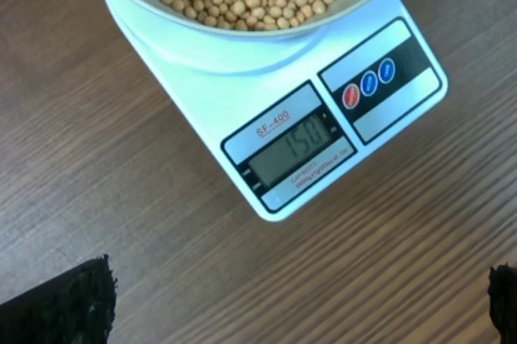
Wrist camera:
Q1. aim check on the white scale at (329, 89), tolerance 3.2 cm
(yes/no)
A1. Yes

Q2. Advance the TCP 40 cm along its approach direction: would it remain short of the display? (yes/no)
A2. No

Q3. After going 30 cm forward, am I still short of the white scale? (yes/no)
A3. No

